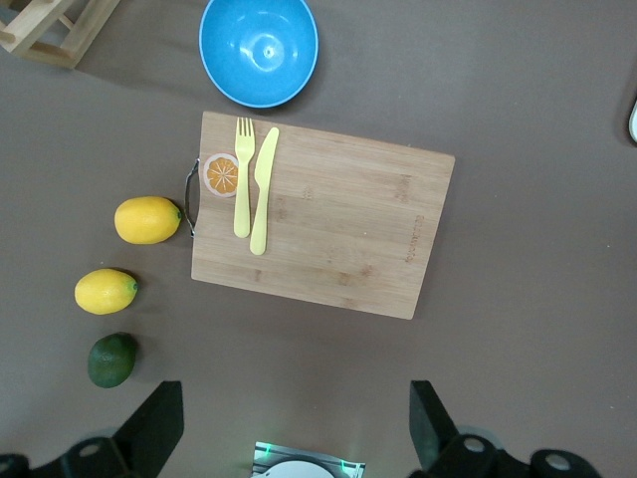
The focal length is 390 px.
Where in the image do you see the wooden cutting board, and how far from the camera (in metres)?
[328, 229], 0.528 metres

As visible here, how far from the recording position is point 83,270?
1.893 ft

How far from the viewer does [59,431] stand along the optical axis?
0.67 metres

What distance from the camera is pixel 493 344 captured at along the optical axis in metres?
0.58

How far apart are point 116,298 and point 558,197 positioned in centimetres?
61.8

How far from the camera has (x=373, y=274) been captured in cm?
54.4

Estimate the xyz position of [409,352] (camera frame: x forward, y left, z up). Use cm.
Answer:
(58.8, -13.4, -16.6)

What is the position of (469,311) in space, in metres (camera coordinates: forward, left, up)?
(0.564, -0.216, -0.099)

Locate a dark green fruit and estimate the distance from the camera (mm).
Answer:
(111, 359), 560 mm

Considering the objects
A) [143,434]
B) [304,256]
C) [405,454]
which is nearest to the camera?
[143,434]

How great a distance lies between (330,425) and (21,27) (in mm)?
666

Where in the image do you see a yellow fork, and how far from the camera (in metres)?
[242, 179], 0.508 metres

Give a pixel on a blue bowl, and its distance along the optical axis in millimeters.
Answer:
(259, 50), 468 millimeters

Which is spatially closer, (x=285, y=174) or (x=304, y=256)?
(x=285, y=174)

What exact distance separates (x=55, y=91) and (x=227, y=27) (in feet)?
0.83

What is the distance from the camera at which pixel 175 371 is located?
621 mm

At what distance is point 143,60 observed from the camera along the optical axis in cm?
48.7

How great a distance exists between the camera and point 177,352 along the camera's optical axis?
0.61 metres

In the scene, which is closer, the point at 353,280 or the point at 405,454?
the point at 353,280

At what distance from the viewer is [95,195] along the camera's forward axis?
1.779ft

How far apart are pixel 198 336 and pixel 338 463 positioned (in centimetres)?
32.8
